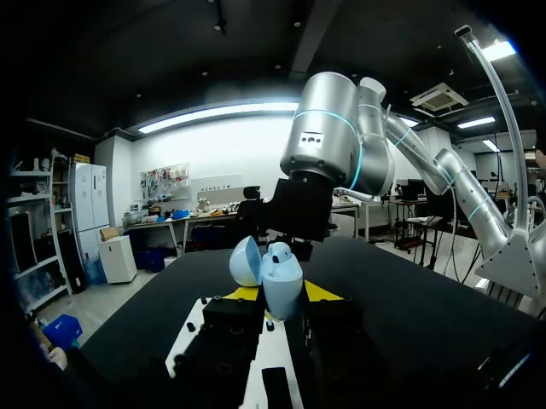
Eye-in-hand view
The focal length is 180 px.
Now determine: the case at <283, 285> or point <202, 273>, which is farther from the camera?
Point <202, 273>

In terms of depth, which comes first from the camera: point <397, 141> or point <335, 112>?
Point <335, 112>

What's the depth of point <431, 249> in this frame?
205.6 cm

